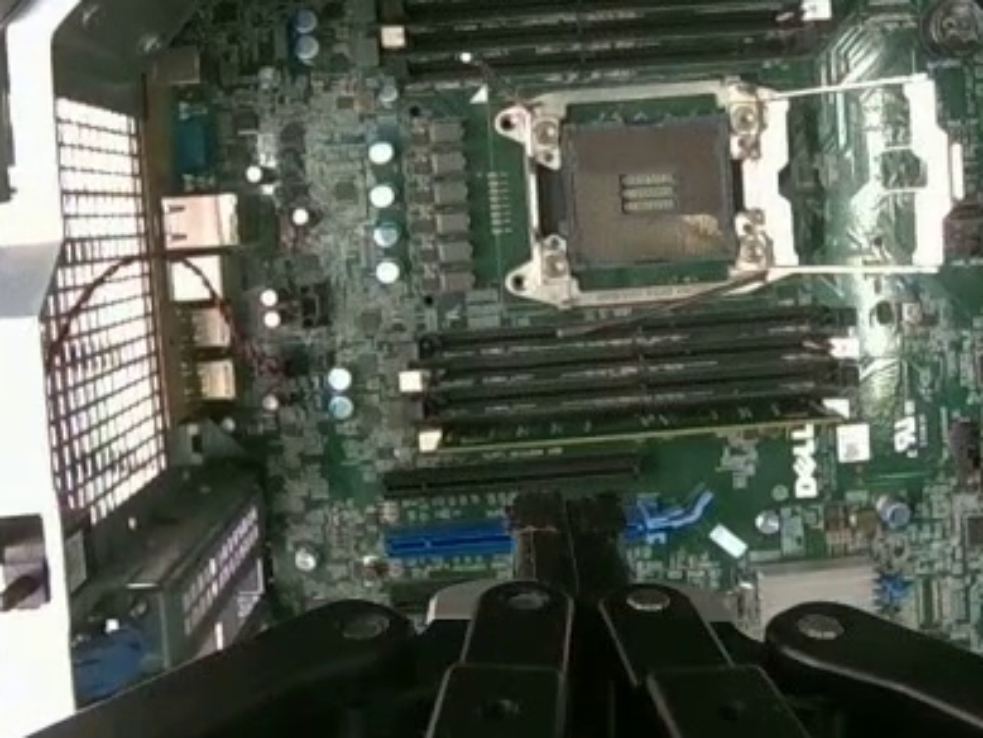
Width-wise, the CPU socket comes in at 3 in.
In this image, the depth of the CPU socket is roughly 14 in.
